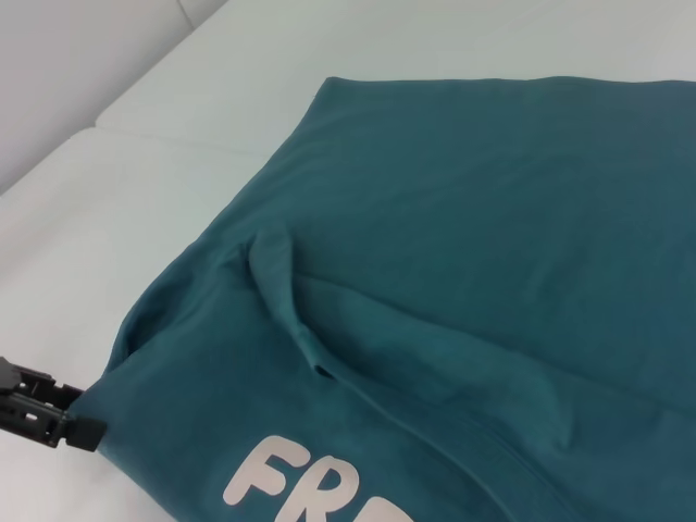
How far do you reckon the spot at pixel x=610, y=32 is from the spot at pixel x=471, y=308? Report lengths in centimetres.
31.5 centimetres.
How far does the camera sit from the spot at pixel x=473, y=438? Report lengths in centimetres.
34.6 centimetres.
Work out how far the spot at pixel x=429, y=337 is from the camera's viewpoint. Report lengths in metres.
0.400 metres.
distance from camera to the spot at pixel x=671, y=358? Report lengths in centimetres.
34.2 centimetres.
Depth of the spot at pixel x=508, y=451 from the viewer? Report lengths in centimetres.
33.6 centimetres.
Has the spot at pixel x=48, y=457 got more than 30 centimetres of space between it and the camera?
Yes.
